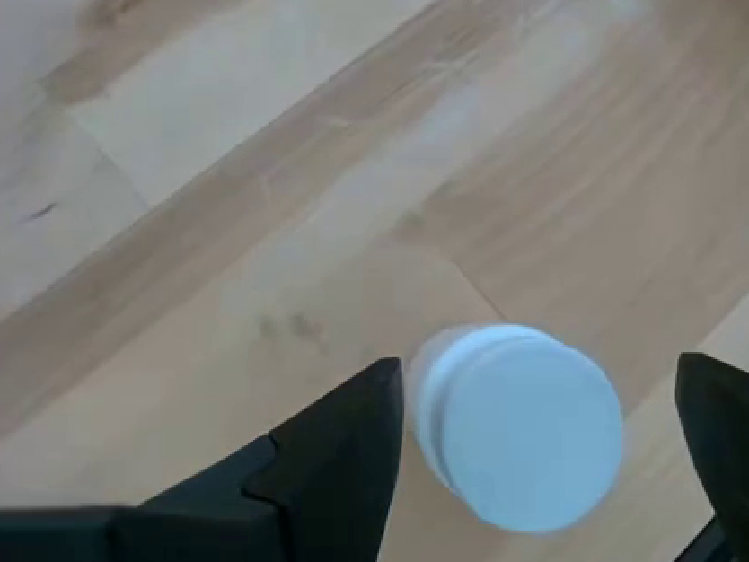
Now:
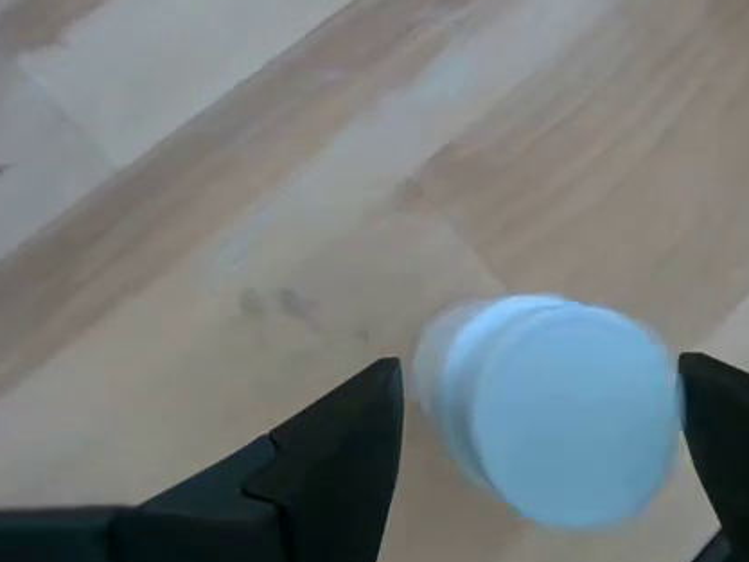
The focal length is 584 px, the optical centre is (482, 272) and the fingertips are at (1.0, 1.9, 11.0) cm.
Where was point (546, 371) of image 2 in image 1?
[516, 389]
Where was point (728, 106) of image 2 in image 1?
[708, 143]
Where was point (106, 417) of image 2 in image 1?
[134, 430]
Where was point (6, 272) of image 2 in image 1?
[53, 297]
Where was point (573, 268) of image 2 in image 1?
[560, 293]
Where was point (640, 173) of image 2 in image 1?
[624, 204]
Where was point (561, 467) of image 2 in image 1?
[527, 472]
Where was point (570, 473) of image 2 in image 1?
[535, 476]
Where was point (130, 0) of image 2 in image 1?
[165, 57]
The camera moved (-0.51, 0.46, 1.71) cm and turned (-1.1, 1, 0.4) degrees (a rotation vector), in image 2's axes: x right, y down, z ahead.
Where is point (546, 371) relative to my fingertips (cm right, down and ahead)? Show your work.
Same point in image 1: (516, 389)
Lens distortion: small
With the camera's turn undone = (516, 389) rotated by (1.1, -1, -0.4) degrees = (506, 377)
Parallax in x = 506 - 546 = -40 px
Pixels from centre = 506 - 482 = 24 px
Depth = (focal length × move right - pixels from centre × move ahead) / parallax = (584 × (-0.51) - 24 × 1.71) / (-40) = (-297.84 - 41.04) / (-40) = -338.88 / (-40) = 8.5 cm
Right of the camera = (x - centre x) × depth / focal length = (546 - 482) × 8.5 / 584 = 0.9 cm
Down from the camera = (y - centre y) × depth / focal length = (371 - 272) × 8.5 / 584 = 1.4 cm
From the fingertips = (right, down, depth) - fingertips = (0.9, 1.4, 8.5) - (1.0, 1.9, 11.0) = (-0.1, -0.5, -2.5) cm
Between the fingers? maybe
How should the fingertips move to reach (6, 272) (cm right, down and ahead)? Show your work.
Same point in image 1: (53, 297)
Lens distortion: small
With the camera's turn undone = (53, 297) rotated by (1.1, -1, -0.4) degrees = (38, 289)
Parallax in x = 38 - 6 = 32 px
Pixels from centre = 38 - 482 = -444 px
Depth = (focal length × move right - pixels from centre × move ahead) / parallax = (584 × (-0.51) - (-444) × 1.71) / 32 = (-297.84 - (-759.24)) / 32 = 461.4 / 32 = 14.4 cm
Right of the camera ≈ -11.9 cm
Down from the camera ≈ 0.0 cm
From the fingertips = (right, down, depth) - fingertips = (-11.9, 0.0, 14.4) - (1.0, 1.9, 11.0) = (-12.9, -1.9, 3.4) cm
Between the fingers? no
